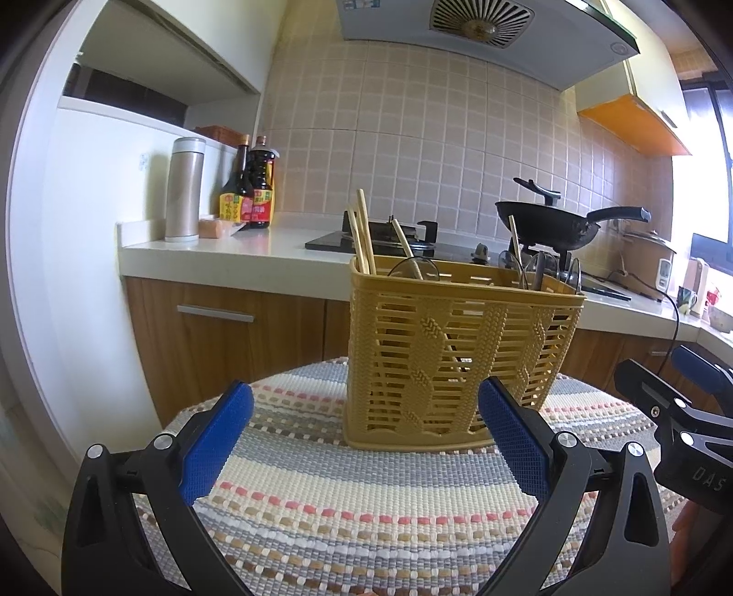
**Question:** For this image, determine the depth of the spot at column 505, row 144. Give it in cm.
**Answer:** Around 79.5 cm.

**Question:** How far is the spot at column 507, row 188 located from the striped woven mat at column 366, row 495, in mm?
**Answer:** My estimate is 1004 mm.

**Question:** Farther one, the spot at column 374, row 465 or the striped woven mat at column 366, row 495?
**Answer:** The spot at column 374, row 465 lies farther out.

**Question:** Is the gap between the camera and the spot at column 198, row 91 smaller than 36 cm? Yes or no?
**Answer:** No.

